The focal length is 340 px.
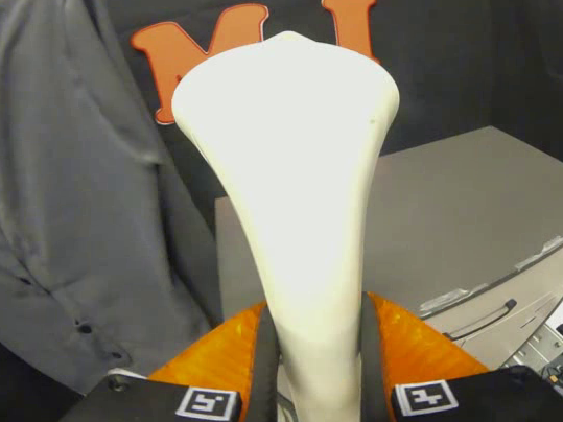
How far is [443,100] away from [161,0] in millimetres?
1037

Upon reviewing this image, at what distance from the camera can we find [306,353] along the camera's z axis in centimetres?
12.7

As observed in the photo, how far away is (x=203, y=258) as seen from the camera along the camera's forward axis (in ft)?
1.438

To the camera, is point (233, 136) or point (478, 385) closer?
point (478, 385)

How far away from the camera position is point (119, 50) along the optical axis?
0.293m

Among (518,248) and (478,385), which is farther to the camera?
(518,248)

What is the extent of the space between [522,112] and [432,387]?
1366 millimetres

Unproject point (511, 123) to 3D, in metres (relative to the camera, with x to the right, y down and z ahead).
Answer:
(0.906, -0.368, 1.091)

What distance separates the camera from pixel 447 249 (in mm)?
384

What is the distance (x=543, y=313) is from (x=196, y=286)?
0.615m

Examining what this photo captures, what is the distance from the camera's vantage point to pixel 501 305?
0.372m

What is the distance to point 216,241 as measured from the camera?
0.482 meters

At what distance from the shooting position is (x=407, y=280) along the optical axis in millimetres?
359

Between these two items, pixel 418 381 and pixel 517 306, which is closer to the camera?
pixel 418 381

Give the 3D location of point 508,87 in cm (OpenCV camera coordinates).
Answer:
(86.2, -51.6, 101.3)

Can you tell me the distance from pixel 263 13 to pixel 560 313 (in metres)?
1.297

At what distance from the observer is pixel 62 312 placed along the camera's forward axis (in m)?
0.379
